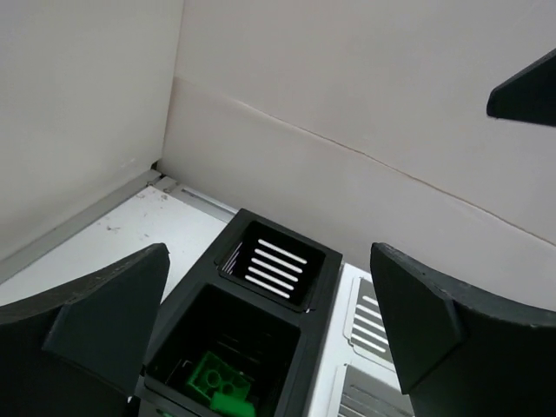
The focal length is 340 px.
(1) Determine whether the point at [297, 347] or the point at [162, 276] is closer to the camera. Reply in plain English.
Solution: Between the point at [297, 347] and the point at [162, 276], the one that comes first in depth is the point at [162, 276].
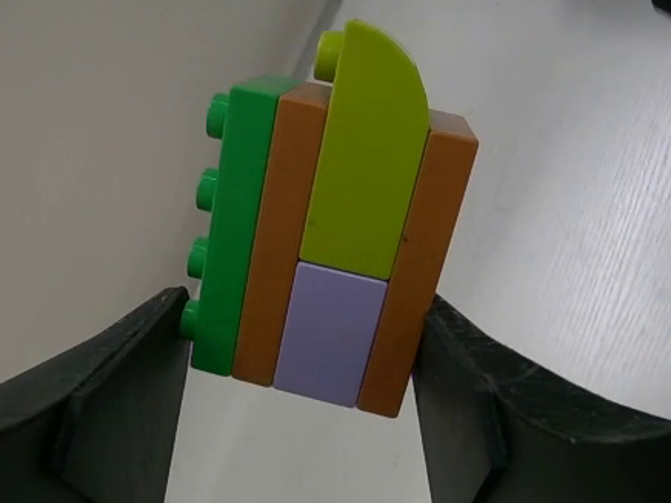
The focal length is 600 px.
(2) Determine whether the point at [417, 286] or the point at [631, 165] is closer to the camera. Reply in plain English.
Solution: Between the point at [417, 286] and the point at [631, 165], the one that comes first in depth is the point at [417, 286].
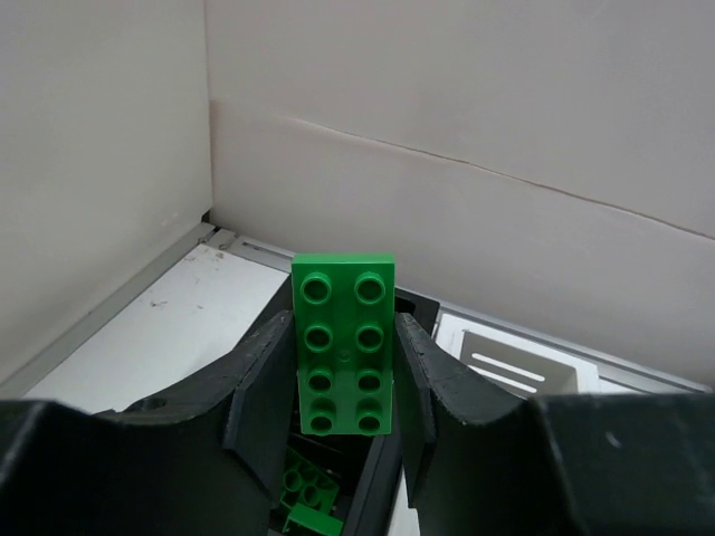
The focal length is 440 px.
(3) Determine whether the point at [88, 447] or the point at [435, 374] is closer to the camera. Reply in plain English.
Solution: Between the point at [88, 447] and the point at [435, 374], the one that comes first in depth is the point at [88, 447].
